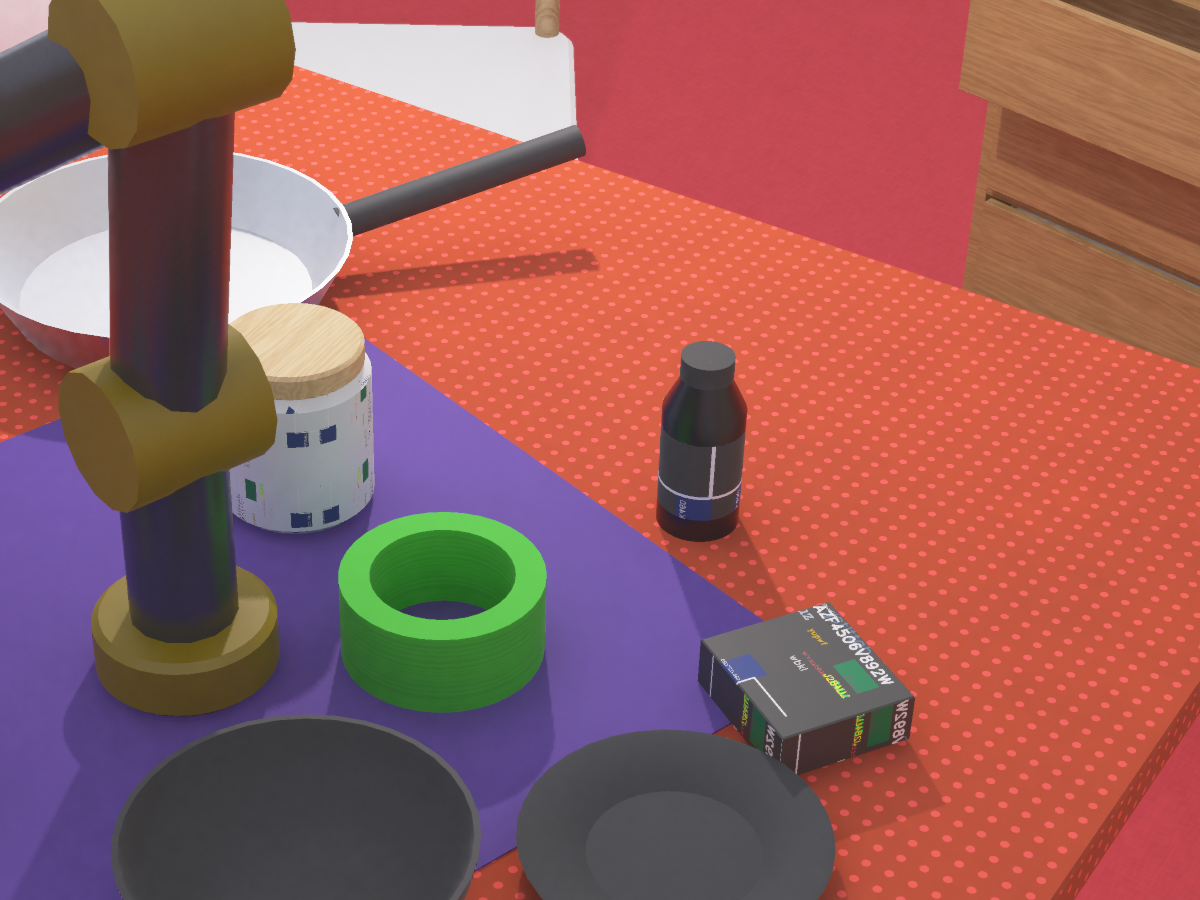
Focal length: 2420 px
camera proximity the spot at pixel (130, 887) vs the spot at pixel (526, 600) = spot at pixel (130, 887)
the jar @ (311, 423) z-depth (feet) = 4.3
camera-to-spot at pixel (782, 494) distance (feet) = 4.6
